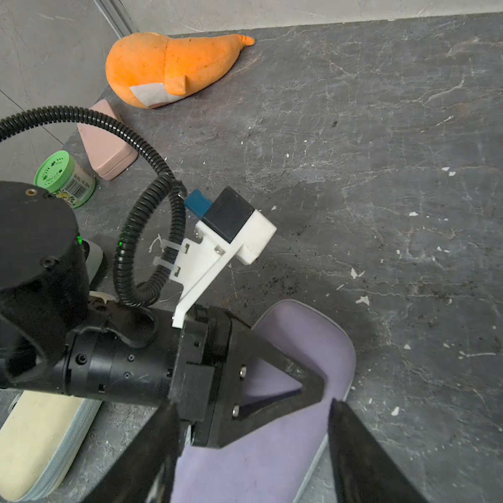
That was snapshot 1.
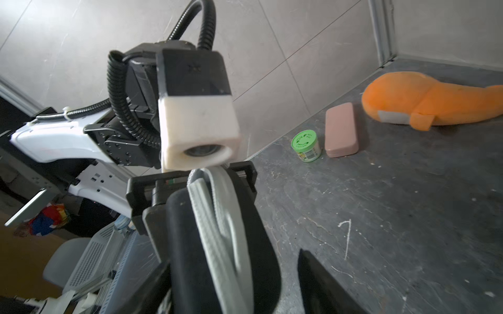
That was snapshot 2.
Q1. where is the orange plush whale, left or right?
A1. right

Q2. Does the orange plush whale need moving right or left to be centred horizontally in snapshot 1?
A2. right

